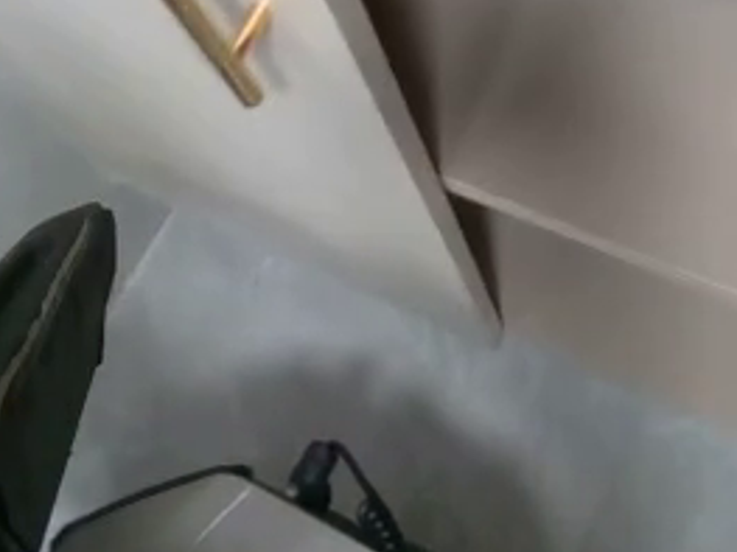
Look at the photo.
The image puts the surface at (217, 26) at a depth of 31.8 centimetres.
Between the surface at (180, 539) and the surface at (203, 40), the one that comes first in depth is the surface at (203, 40).
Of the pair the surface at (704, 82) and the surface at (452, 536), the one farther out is the surface at (452, 536).
